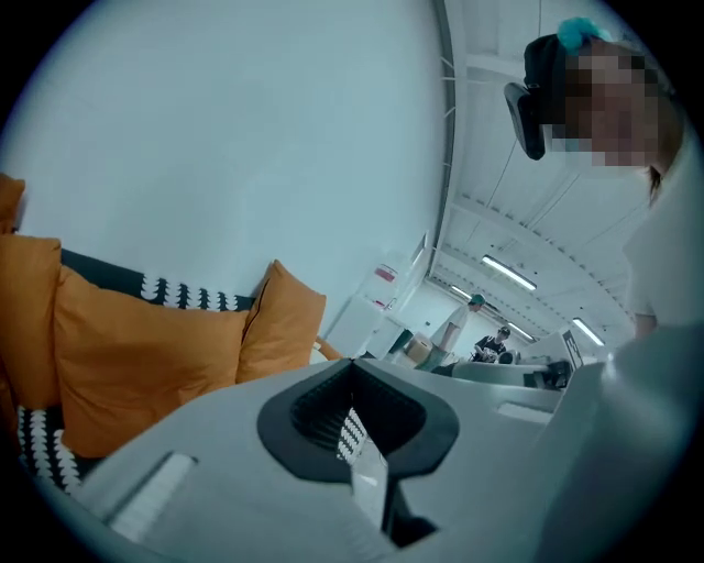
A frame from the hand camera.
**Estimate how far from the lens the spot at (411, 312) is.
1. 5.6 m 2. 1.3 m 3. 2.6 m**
1. 5.6 m

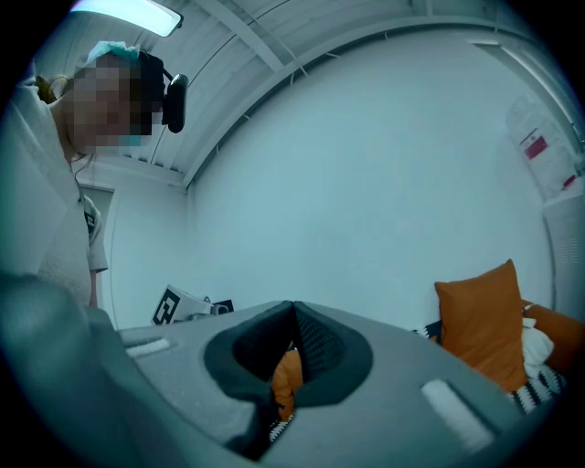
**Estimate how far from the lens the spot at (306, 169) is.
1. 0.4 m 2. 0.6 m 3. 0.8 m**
3. 0.8 m

